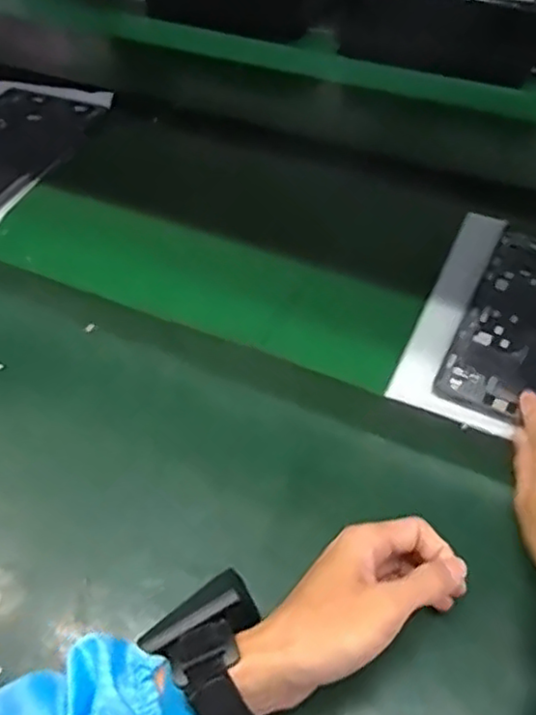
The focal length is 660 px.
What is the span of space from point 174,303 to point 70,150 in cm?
33.8

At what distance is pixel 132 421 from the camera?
1.806 ft

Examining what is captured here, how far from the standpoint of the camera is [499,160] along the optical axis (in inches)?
34.51

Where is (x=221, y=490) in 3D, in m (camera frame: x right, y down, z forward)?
(-0.034, 0.101, 0.515)

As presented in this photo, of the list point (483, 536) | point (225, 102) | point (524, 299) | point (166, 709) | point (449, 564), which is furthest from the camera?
point (225, 102)

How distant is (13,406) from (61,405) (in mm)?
43

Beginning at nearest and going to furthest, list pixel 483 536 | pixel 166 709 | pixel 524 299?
pixel 166 709
pixel 483 536
pixel 524 299

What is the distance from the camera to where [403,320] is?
614 mm

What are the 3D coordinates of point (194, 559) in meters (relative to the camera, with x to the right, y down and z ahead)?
(-0.052, 0.145, 0.490)

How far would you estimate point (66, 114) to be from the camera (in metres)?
0.892

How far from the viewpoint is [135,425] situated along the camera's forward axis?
21.60 inches

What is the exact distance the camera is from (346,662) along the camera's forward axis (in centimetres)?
35.4

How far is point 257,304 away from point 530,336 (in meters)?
0.255

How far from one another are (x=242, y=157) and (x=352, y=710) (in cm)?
67.2

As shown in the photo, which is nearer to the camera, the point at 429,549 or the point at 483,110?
the point at 429,549

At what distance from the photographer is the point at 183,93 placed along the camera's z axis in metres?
1.031

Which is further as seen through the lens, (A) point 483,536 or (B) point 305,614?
(A) point 483,536

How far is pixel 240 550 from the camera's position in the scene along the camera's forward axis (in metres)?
0.490

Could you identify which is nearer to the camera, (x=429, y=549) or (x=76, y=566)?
(x=429, y=549)

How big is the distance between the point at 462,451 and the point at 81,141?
640 mm

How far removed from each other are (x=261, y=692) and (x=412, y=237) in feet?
1.895

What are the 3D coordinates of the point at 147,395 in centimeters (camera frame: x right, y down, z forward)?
(-10.1, 3.1, 56.4)

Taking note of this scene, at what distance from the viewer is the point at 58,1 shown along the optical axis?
1.315 metres
